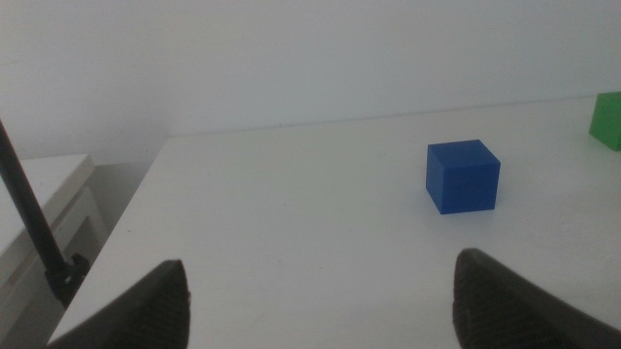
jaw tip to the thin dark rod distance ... 39.9 cm
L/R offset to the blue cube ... Right: 12.8 cm
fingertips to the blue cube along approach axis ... 25.7 cm
